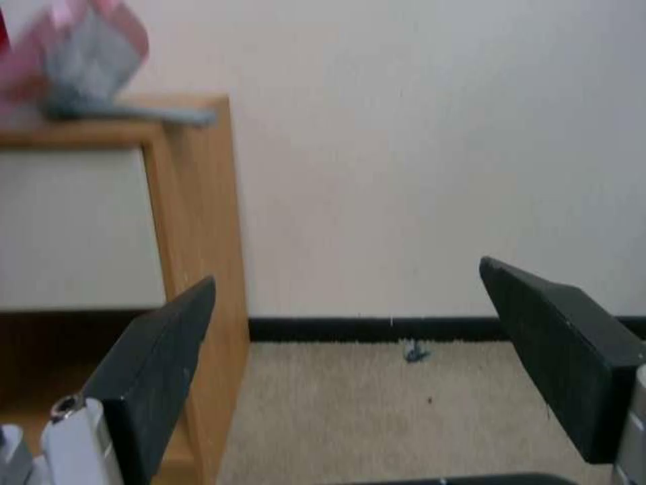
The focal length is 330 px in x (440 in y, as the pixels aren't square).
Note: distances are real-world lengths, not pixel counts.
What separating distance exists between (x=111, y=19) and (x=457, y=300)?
799 millimetres

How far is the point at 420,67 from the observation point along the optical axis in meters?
0.65

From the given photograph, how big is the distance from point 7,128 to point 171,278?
0.20 metres

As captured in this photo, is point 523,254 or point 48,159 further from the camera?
point 523,254

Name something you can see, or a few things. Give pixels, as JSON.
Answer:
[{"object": "grey flat strip", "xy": [151, 114]}]

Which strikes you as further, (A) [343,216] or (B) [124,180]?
(A) [343,216]

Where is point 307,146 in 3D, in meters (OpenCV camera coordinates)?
(-0.036, -0.155, 0.694)

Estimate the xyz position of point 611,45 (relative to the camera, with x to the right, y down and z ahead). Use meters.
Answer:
(0.573, -0.298, 0.648)

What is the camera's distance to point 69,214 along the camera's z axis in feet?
1.23

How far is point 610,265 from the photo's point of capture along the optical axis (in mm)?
808

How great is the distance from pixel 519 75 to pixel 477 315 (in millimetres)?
436

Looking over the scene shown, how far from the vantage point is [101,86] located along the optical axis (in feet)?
1.30

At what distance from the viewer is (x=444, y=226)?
0.76m

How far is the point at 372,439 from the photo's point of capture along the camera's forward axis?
65.4cm

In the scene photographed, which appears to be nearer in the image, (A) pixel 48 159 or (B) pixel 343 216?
(A) pixel 48 159

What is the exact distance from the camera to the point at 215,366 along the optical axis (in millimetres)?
575

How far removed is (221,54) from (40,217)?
15.16 inches

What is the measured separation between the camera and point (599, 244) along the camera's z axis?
2.585 feet
